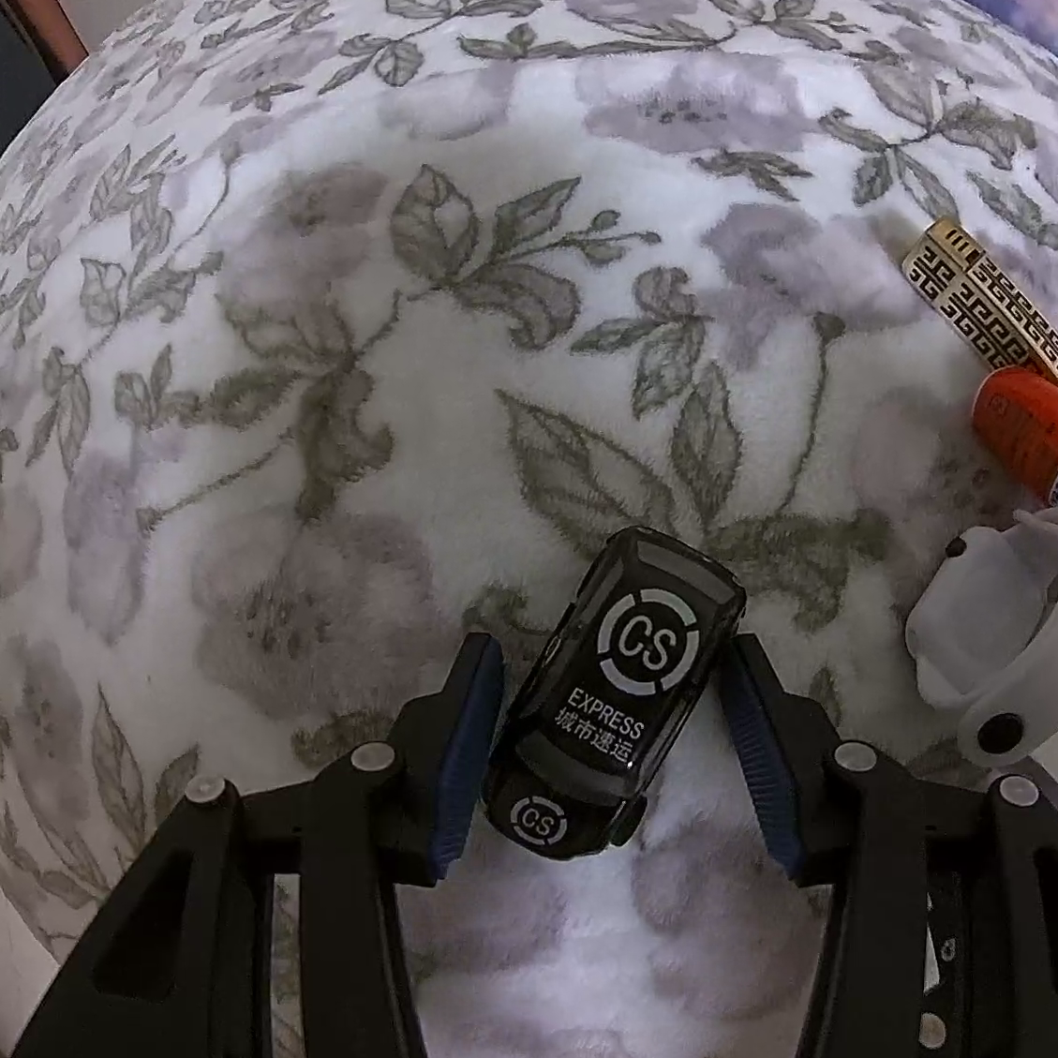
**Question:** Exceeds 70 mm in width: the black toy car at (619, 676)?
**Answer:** Nope

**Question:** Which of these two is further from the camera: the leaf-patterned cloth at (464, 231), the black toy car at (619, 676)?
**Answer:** the leaf-patterned cloth

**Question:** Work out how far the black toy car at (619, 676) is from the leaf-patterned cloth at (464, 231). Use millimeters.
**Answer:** They're about 128 mm apart.

